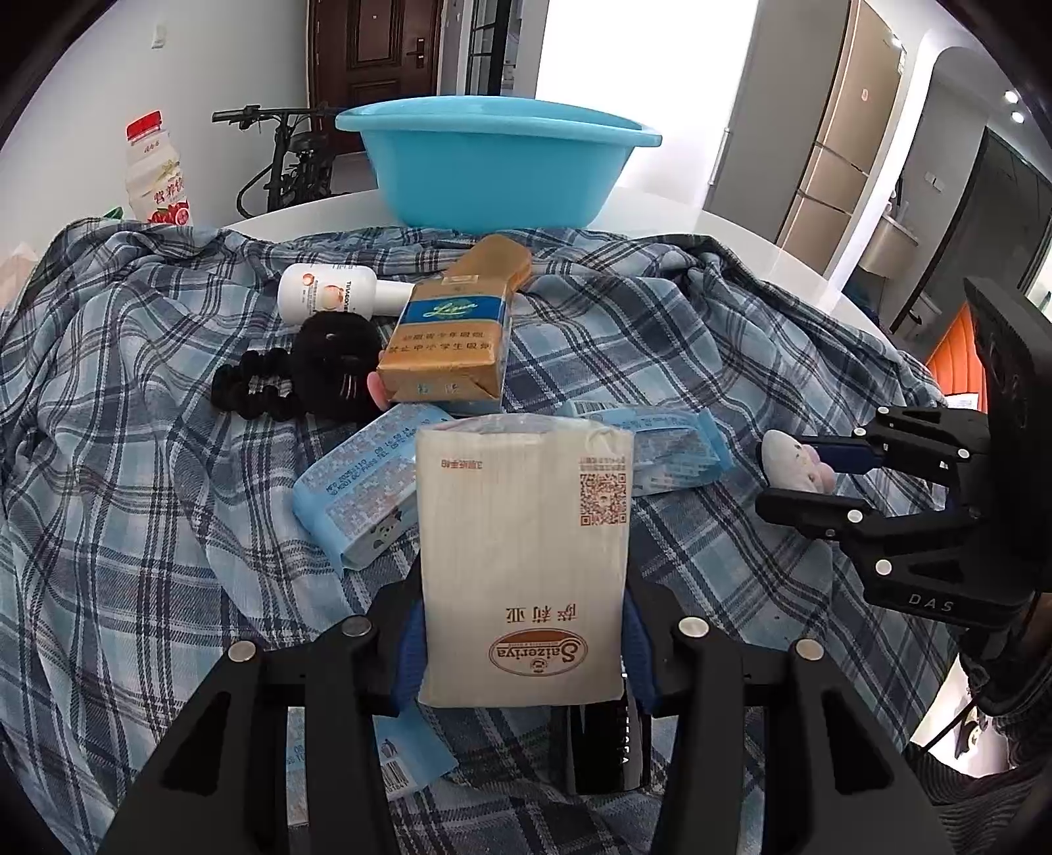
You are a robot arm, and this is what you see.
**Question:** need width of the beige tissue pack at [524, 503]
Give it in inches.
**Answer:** The beige tissue pack at [524, 503] has a width of 1.9 inches.

